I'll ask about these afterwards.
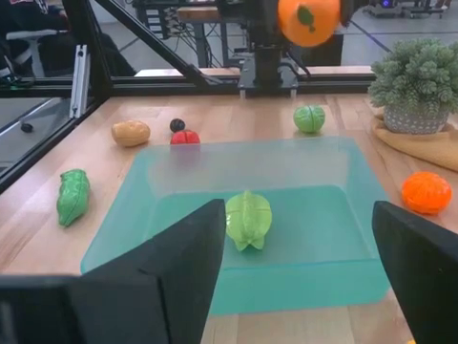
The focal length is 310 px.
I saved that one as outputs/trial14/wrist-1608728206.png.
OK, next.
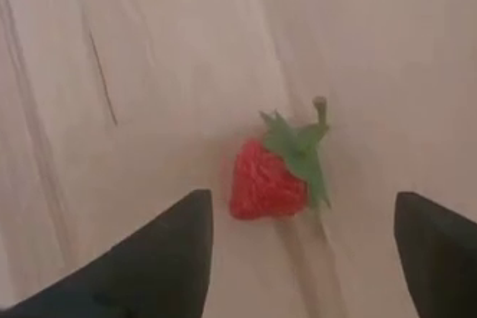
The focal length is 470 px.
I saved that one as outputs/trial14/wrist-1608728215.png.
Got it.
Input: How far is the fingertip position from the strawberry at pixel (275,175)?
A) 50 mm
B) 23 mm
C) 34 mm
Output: A
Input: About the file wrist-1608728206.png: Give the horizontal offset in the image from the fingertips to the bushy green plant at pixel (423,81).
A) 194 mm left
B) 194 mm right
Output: B
